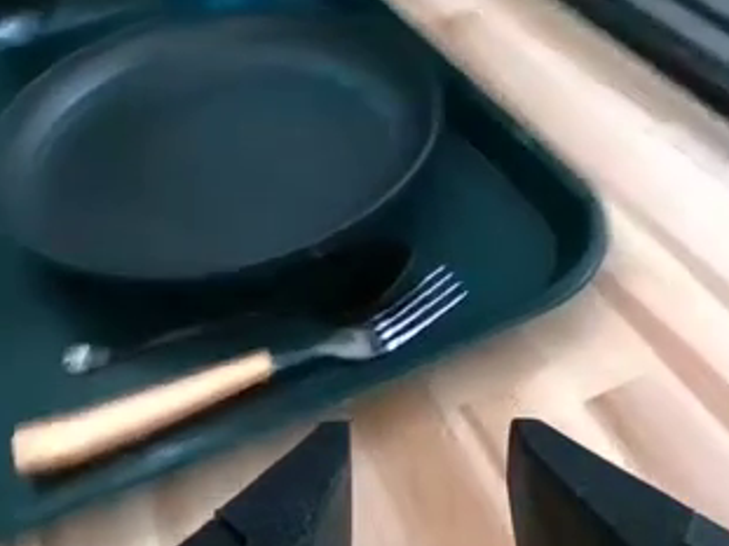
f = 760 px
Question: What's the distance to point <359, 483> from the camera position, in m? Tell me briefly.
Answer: Its depth is about 0.299 m.

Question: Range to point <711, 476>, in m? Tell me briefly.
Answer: 0.292 m from the camera.

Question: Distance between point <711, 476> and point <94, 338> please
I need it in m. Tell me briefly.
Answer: Roughly 0.278 m in a straight line.

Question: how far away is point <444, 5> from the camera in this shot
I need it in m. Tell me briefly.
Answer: Looks like 0.568 m.

